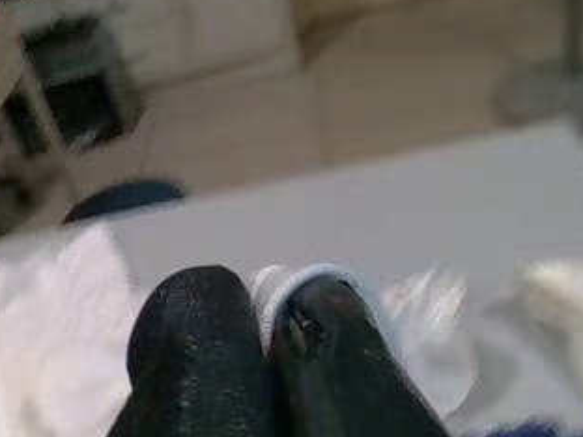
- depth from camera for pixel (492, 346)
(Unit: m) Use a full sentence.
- The depth of pixel (492, 346) is 0.42 m.
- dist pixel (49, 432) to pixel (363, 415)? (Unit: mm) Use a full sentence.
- The straight-line distance between pixel (49, 432) and pixel (363, 415) is 376 mm.
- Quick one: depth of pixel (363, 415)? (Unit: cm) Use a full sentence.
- Pixel (363, 415) is at a depth of 6 cm.
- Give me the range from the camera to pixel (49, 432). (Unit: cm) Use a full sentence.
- The camera sees pixel (49, 432) at a depth of 40 cm.
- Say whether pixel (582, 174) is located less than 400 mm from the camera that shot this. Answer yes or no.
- no
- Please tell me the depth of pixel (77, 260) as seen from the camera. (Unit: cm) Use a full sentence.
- Pixel (77, 260) appears at a camera distance of 55 cm.
